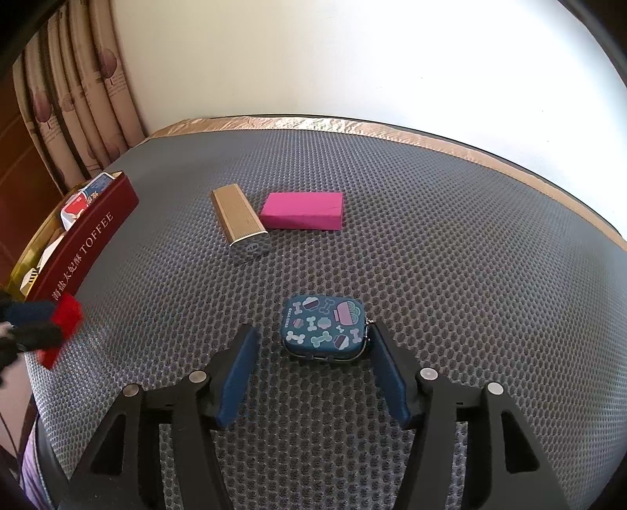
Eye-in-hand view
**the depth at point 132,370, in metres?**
0.119 m

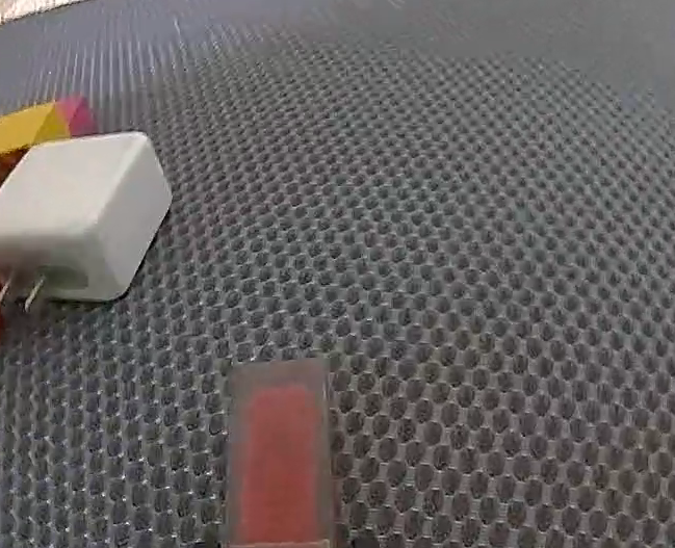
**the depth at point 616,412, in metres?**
0.159 m

